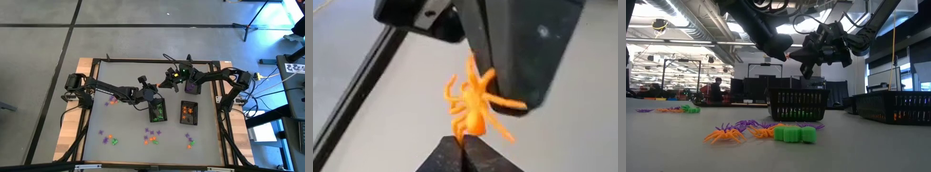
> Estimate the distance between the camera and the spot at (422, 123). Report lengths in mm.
333 mm
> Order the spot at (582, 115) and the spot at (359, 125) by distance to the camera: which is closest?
the spot at (582, 115)
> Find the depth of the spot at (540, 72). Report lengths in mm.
94 mm
